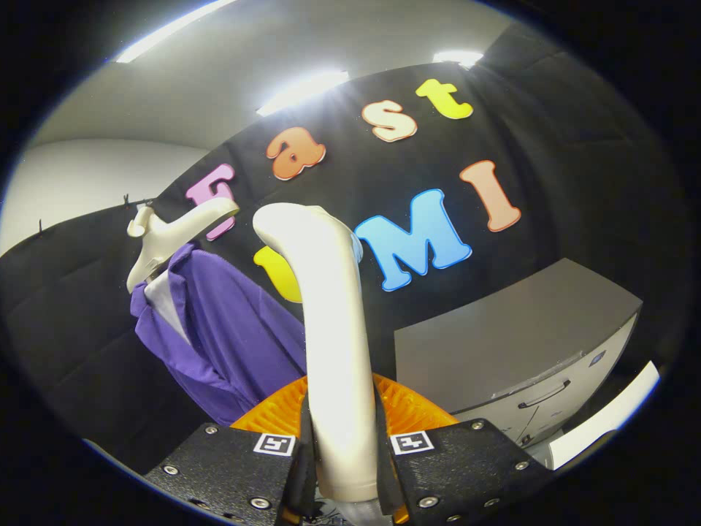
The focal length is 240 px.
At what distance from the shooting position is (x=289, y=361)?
13.21 inches

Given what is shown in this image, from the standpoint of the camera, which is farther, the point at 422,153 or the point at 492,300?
the point at 422,153

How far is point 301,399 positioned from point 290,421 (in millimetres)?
18

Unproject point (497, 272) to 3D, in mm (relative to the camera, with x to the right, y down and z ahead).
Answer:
(560, 34, 790)

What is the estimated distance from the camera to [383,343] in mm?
890

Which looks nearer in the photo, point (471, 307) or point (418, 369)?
point (418, 369)

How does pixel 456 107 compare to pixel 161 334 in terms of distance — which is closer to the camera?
pixel 161 334

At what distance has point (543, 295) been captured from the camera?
402 millimetres

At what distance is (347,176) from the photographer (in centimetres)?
80.7

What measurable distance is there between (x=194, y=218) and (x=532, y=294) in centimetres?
70.5

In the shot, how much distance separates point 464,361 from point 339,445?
386 mm

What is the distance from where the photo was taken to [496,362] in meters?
0.324

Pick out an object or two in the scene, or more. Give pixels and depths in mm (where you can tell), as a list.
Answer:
- purple garment [225, 336]: 324 mm
- white hanger [170, 234]
- smooth cream-white plastic garment steamer [327, 321]: 112 mm

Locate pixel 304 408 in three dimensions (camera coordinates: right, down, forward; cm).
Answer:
(-2.0, 7.4, 8.6)

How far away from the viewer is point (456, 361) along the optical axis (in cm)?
37.9

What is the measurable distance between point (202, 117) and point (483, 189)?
3007mm

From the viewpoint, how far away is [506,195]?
0.733 metres

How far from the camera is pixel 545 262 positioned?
0.752m
